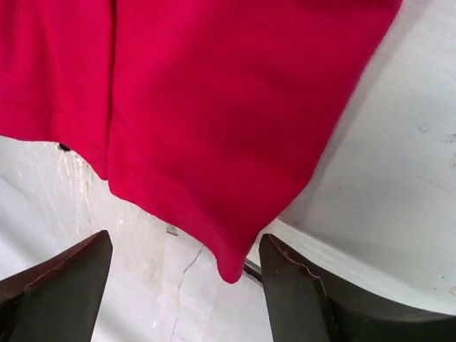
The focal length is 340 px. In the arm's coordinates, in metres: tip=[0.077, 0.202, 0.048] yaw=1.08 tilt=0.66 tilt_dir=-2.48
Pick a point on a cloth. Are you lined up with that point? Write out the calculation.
Cloth: at (202, 98)
Spot straight below the gripper: (210, 217)
Gap right in the picture ≈ -0.014 m
Gap up in the picture ≈ 0.052 m
Picture right, in the arm's axes = (cos(yaw), sin(yaw)) = (cos(1.08), sin(1.08)) = (0.471, 0.882)
Picture up, in the arm's axes = (-sin(yaw), cos(yaw)) = (-0.882, 0.471)
Move = gap right × picture right + gap up × picture up = -0.014 × (0.471, 0.882) + 0.052 × (-0.882, 0.471) = (-0.052, 0.012) m
New position = tip + move = (0.077, 0.202) + (-0.052, 0.012) = (0.025, 0.214) m
Distance to move = √((-0.052)² + 0.012²) = 0.053 m
Lined up (within 0.02 m)? 0.053 ≥ 0.02, so no
